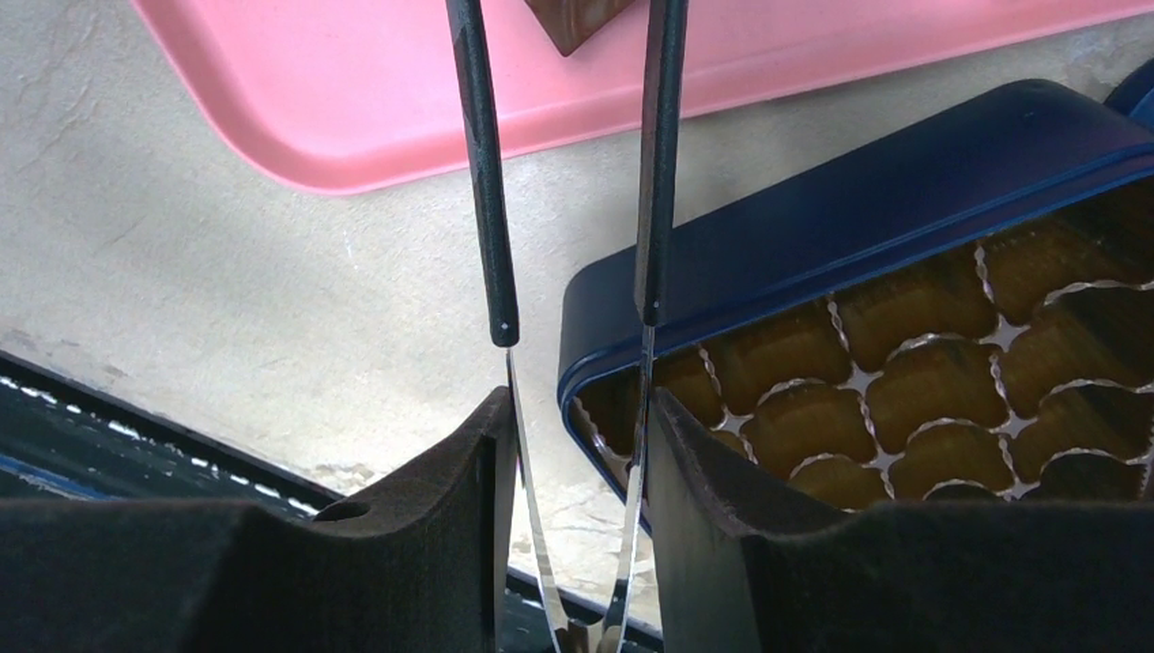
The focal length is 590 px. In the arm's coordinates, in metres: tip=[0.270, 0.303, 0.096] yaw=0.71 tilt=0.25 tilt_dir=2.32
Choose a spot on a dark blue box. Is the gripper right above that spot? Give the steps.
Dark blue box: at (844, 225)
Going straight down, the gripper lands at: (585, 240)
Offset right in the image ≈ 0.075 m
Offset up in the image ≈ 0.027 m
Image right, in the arm's axes = (cos(yaw), sin(yaw)) = (cos(0.71), sin(0.71)) = (0.758, 0.652)
Image up, in the arm's axes = (-sin(yaw), cos(yaw)) = (-0.652, 0.758)
Move = offset right × image right + offset up × image up = 0.075 × (0.758, 0.652) + 0.027 × (-0.652, 0.758) = (0.039, 0.069) m
Goal = tip + move = (0.270, 0.303) + (0.039, 0.069) = (0.309, 0.372) m
Distance to move = √(0.039² + 0.069²) = 0.079 m
Lined up (within 0.02 m)? 0.079 ≥ 0.02, so no
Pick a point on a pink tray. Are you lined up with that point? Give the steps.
Pink tray: at (396, 95)
Going straight down, the gripper lands at: (585, 240)
Offset right in the image ≈ -0.059 m
Offset up in the image ≈ 0.053 m
Image right, in the arm's axes = (cos(yaw), sin(yaw)) = (cos(0.71), sin(0.71)) = (0.758, 0.652)
Image up, in the arm's axes = (-sin(yaw), cos(yaw)) = (-0.652, 0.758)
Move = offset right × image right + offset up × image up = -0.059 × (0.758, 0.652) + 0.053 × (-0.652, 0.758) = (-0.079, 0.002) m
Goal = tip + move = (0.270, 0.303) + (-0.079, 0.002) = (0.191, 0.305) m
Distance to move = √((-0.079)² + 0.002²) = 0.079 m
Lined up (within 0.02 m)? 0.079 ≥ 0.02, so no
